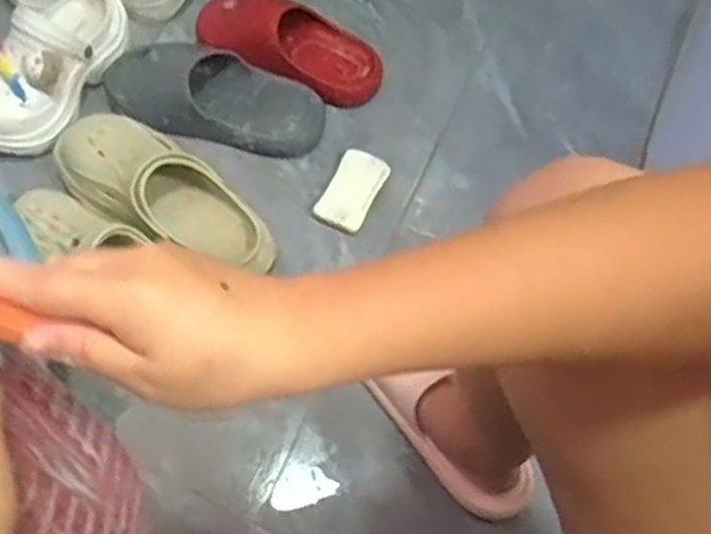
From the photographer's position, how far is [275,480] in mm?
837

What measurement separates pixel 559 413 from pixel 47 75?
72.6cm

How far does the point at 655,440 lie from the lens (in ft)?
1.477

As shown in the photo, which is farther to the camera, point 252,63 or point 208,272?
point 252,63

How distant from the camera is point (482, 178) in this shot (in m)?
1.028

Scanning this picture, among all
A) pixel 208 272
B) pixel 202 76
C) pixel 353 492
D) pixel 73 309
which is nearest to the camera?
pixel 73 309

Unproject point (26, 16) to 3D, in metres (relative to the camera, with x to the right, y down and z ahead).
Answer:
(-0.383, -0.290, 0.892)

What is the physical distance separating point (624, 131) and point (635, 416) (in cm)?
70.3

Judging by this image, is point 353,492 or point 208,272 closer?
point 208,272

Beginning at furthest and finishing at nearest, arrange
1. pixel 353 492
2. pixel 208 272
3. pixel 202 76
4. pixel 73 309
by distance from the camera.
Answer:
pixel 202 76 > pixel 353 492 > pixel 208 272 > pixel 73 309

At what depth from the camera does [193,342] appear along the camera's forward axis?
31.2 cm

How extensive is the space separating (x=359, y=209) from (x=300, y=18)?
0.263m

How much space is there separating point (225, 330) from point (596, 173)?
0.836 feet

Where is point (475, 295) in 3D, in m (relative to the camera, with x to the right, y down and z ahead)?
(0.052, 0.014, 0.366)

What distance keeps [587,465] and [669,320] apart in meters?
0.149

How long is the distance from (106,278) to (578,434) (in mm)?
298

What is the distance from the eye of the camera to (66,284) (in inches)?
11.94

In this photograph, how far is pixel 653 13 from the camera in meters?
1.139

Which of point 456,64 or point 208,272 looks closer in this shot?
point 208,272

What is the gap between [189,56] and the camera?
97.7cm

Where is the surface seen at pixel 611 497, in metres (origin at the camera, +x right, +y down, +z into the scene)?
(0.144, 0.134, 0.467)

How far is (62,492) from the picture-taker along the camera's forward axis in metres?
0.354

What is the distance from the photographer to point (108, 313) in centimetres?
30.4
